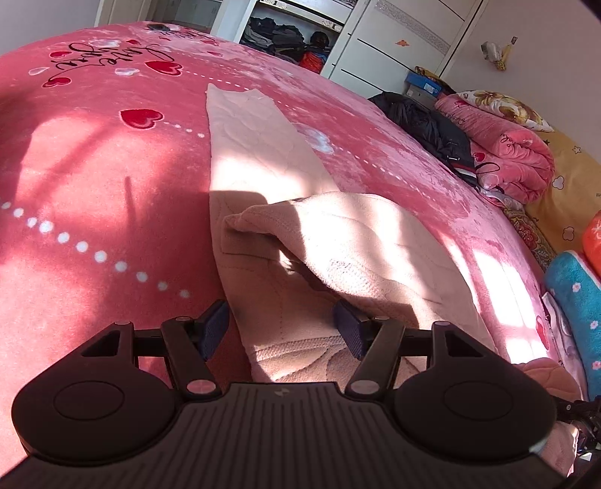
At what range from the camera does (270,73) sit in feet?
1.70

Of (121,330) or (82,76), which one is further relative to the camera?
(82,76)

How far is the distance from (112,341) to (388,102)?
51.02 inches

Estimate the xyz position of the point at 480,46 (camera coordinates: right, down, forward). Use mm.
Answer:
(1466, -1427, 1326)

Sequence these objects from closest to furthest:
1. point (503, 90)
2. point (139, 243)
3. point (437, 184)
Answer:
point (139, 243) → point (437, 184) → point (503, 90)

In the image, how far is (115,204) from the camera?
0.13m

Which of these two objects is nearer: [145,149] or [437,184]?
[145,149]

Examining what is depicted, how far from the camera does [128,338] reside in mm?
74

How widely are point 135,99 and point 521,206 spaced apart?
43.56 inches

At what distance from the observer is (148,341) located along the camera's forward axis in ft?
0.26

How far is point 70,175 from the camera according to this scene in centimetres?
12.4

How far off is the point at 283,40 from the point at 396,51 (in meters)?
0.86

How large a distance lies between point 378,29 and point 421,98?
60.9cm

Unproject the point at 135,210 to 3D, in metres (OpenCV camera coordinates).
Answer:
(-0.078, -0.014, 0.130)

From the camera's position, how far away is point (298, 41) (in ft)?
5.74

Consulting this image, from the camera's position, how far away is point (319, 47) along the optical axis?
176.6 centimetres

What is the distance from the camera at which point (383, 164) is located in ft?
1.09
